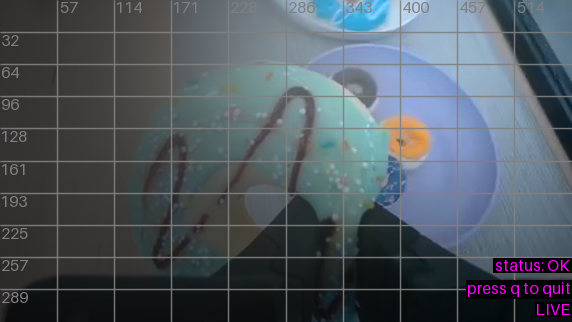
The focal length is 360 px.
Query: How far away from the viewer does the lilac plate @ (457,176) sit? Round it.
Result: I'd say 13 inches.
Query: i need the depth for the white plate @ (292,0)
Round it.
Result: 15 inches, roughly.
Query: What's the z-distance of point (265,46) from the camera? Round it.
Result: 14 inches from the camera.
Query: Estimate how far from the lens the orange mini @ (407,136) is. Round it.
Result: About 12 inches.
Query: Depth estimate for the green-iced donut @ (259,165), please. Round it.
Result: Around 4 inches.
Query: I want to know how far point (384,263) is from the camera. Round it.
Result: The camera is 3 inches from point (384,263).
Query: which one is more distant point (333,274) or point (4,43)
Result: I think point (4,43).
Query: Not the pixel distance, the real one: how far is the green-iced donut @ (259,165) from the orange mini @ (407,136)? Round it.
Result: About 10 inches apart.
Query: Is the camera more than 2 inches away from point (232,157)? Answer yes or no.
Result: Yes.
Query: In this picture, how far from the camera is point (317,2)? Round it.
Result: 14 inches.
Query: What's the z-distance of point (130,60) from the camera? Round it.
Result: Estimated at 13 inches.
